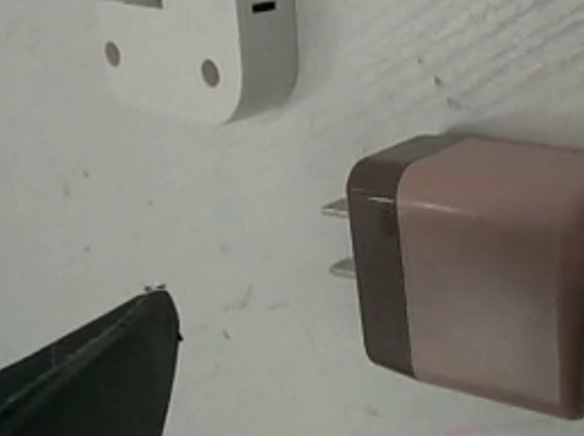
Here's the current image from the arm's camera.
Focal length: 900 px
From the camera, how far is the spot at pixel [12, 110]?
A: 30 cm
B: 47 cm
A: 30 cm
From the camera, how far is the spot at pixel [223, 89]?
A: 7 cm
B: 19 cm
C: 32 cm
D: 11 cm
B: 19 cm
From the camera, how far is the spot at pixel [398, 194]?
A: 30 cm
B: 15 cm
B: 15 cm
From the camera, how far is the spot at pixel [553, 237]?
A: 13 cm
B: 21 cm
A: 13 cm
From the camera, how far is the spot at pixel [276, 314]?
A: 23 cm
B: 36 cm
A: 23 cm
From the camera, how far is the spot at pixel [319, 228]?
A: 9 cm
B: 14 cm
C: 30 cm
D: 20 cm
D: 20 cm
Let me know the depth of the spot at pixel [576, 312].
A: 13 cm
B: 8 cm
A: 13 cm
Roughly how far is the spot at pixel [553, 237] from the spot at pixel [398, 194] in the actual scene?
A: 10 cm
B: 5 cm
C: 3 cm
C: 3 cm
